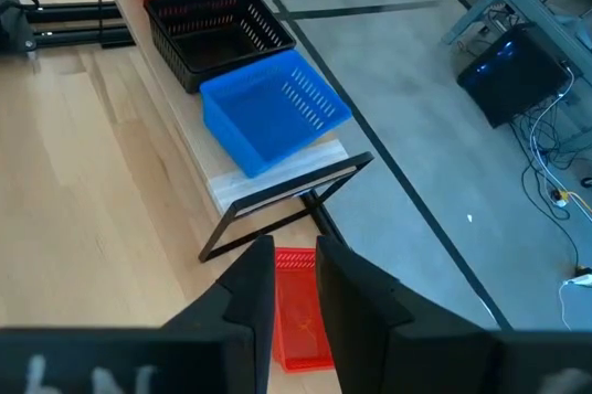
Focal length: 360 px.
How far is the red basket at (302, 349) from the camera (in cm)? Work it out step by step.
Physical size ≈ 15.6 cm
Edges: (292, 248), (304, 371)
Size in pixels = sqrt((304 - 292)^2 + (371 - 248)^2) = 124 px
Distance from the camera = focal length * physical size / size in pixels = 360 * 15.6 / 124 = 45.3 cm
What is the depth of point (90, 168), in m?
0.51
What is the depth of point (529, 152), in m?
2.46
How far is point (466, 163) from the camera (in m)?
2.16
